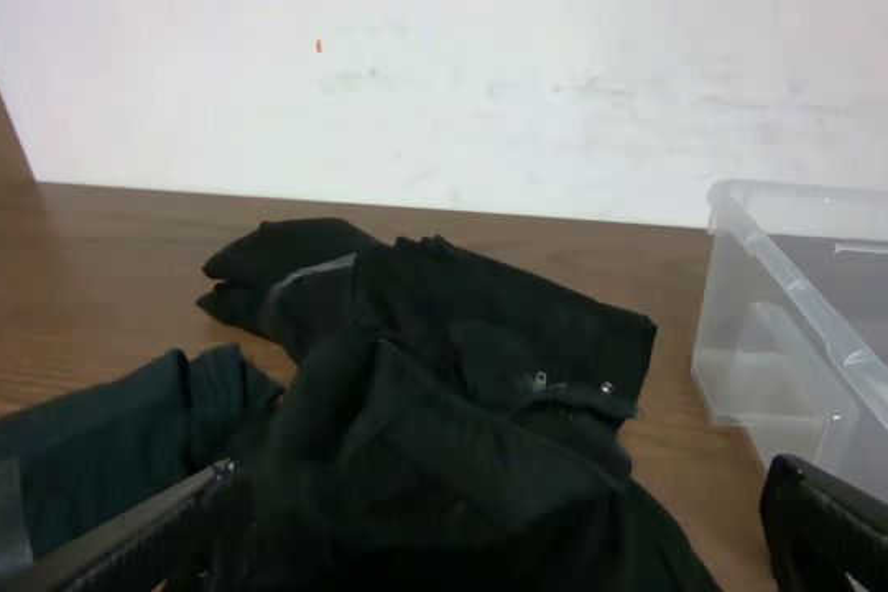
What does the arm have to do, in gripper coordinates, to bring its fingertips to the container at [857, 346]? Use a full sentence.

The gripper should go 5.2 inches to the right, 1.1 inches down and 3.7 inches forward.

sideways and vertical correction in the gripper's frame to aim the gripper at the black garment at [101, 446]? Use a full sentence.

The gripper should go 7.3 inches to the left and 4.0 inches down.

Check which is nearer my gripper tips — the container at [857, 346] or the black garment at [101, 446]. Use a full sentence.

From the fingertips, the nearer of the container and the black garment at [101, 446] is the container.

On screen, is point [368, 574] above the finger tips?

No.

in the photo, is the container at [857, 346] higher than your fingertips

Yes.

